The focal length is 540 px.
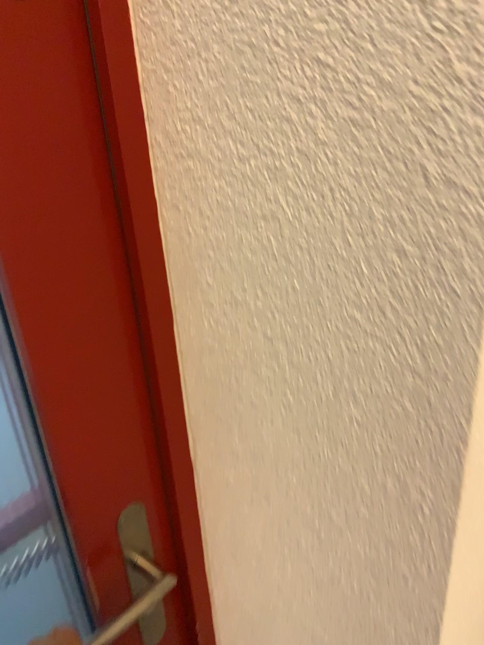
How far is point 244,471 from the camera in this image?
0.56 meters

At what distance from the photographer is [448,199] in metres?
0.31

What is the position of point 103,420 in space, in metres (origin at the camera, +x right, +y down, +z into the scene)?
(-0.14, 0.11, 0.56)

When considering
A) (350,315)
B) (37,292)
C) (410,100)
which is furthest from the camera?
(37,292)

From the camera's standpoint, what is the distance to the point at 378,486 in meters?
0.43

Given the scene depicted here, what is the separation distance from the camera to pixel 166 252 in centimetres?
52

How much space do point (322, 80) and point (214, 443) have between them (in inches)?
15.6

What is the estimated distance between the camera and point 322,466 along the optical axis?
466mm

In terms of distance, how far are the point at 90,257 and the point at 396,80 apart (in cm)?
30

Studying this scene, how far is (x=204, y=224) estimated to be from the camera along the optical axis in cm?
47

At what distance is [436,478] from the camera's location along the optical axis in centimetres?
39

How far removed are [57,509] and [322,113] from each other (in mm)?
438

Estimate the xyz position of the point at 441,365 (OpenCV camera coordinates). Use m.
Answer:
(0.13, 0.03, 0.35)

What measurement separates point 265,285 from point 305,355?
66 mm

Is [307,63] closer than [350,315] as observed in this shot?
Yes

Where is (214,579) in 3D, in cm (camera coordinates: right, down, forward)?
(-3, 34, 70)

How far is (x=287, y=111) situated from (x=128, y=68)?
162mm

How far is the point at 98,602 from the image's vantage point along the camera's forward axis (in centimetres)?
60

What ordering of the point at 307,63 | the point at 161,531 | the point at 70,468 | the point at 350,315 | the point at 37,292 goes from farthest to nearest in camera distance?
the point at 161,531, the point at 70,468, the point at 37,292, the point at 350,315, the point at 307,63

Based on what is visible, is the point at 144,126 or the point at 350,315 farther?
the point at 144,126

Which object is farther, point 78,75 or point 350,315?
point 78,75

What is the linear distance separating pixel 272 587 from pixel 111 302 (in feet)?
1.17

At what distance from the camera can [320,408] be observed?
44 centimetres
